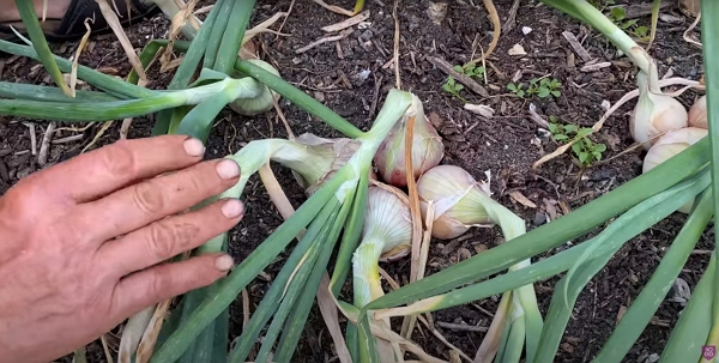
The spot at (x=47, y=199) has a depth from the camera of 41.9 cm.
From the camera, the wood chip at (x=458, y=76) is more distant than the green stalk at (x=553, y=229) by 15.5 cm.
The estimated depth of the spot at (x=72, y=145) from the camera is 56.2 cm.
In camera coordinates, the spot at (x=30, y=162) has a depth of 56.1 cm.
The range from the camera to the spot at (x=447, y=230) is 51.5 cm.
